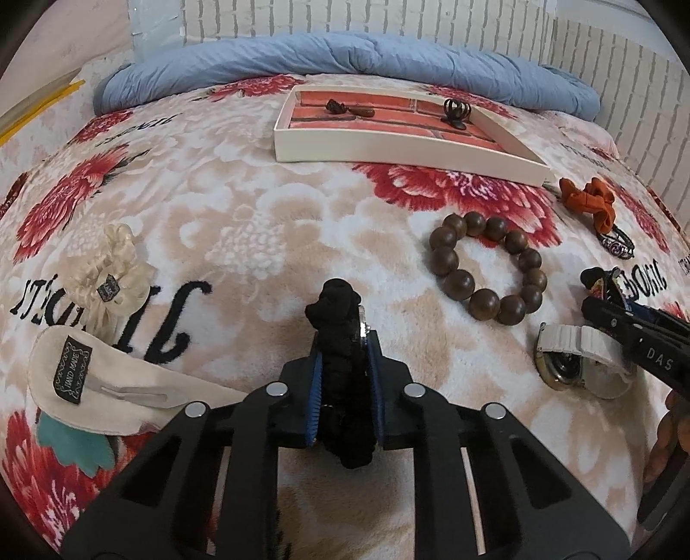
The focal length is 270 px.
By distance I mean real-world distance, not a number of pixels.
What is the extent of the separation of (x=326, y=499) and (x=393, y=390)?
0.06 m

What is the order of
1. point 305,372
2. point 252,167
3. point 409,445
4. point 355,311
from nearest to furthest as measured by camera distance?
1. point 409,445
2. point 305,372
3. point 355,311
4. point 252,167

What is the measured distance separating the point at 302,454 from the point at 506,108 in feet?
3.16

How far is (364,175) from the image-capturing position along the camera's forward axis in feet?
0.75

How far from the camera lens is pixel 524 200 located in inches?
9.72

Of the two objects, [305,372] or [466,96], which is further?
[466,96]

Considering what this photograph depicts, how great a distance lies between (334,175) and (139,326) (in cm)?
19.5

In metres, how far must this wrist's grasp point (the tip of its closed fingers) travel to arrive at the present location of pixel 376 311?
0.03

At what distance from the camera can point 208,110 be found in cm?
38.1

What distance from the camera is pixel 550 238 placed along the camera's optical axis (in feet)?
0.67

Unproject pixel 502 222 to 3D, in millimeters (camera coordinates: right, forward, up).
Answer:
(122, 178, 40)

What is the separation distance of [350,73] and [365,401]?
2.747 ft

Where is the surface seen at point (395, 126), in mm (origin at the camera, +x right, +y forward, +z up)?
(69, 319, 201)

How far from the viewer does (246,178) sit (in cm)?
21.6

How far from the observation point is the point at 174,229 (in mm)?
172

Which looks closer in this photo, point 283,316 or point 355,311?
point 355,311

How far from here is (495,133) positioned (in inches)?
13.39

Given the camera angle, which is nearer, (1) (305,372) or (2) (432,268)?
(1) (305,372)

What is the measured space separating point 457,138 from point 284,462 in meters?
0.41

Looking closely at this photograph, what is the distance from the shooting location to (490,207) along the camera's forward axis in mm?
224

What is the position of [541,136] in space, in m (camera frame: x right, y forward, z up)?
(0.476, 0.448, 0.333)

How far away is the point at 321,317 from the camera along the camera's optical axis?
11.1 cm

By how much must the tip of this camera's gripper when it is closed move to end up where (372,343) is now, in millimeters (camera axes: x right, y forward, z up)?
(12, -24, 6)

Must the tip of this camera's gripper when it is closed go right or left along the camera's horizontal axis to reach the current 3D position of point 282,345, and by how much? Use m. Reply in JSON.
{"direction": "left", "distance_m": 0.031}

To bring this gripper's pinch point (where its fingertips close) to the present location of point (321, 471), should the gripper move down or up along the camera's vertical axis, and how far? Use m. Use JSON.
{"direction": "down", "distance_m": 0.047}

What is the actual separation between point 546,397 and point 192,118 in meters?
0.57

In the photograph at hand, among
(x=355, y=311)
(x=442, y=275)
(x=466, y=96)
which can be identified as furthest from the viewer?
(x=466, y=96)
